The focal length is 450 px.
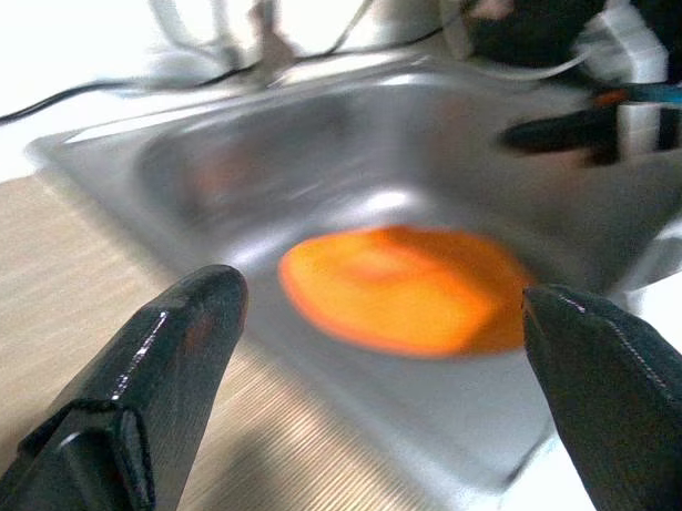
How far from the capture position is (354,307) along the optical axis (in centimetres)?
38.2

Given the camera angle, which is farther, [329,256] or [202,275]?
[329,256]

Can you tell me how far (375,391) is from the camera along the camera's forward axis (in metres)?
0.173

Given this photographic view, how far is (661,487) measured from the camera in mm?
61

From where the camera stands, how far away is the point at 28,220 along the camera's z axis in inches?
10.32

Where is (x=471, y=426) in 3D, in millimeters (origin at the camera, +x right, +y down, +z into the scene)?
(48, 62, 162)

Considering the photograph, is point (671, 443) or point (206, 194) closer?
point (671, 443)

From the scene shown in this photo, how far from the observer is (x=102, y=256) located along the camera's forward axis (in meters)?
0.238

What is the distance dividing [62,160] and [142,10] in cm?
19.9

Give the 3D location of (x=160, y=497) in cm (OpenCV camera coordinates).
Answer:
(-2.7, 3.6, 6.5)

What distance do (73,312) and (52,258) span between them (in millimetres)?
49

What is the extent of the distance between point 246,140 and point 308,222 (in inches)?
5.59

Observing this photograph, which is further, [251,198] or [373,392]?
[251,198]

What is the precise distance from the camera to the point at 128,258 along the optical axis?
237 mm

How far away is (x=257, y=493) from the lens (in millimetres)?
140

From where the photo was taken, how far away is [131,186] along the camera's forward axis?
0.312 metres

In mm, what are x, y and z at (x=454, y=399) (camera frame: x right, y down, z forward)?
(44, 56, 172)

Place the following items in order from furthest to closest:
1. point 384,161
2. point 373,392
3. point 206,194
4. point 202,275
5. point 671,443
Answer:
point 384,161 > point 206,194 > point 373,392 > point 202,275 > point 671,443

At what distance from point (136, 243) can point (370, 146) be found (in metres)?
0.406

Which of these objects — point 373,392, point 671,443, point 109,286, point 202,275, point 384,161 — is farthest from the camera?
point 384,161

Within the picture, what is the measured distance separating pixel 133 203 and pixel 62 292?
0.304 feet

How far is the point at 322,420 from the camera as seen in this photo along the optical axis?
0.533ft
